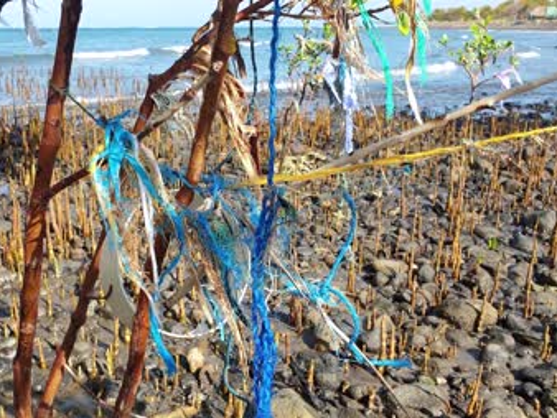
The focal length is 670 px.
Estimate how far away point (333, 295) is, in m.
1.451
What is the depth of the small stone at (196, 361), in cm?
358.6
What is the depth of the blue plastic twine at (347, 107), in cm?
140.5
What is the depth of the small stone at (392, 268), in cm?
496.9
